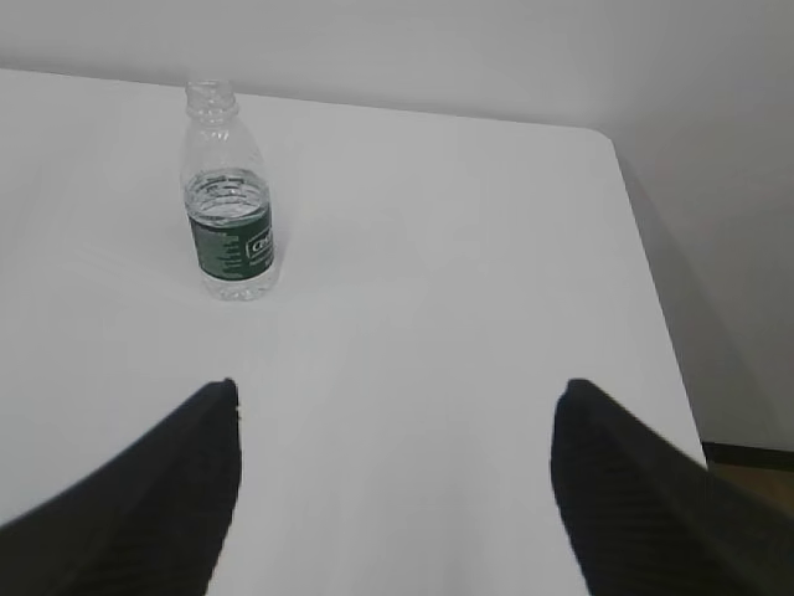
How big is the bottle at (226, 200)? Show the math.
Physical span ≈ 17.0 cm
Edges: (207, 80), (243, 300)
Apparent span = √((243 − 207)² + (300 − 80)²) = 223 px
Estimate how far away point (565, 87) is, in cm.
68.7
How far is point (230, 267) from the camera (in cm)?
45.5
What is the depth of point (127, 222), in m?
0.538
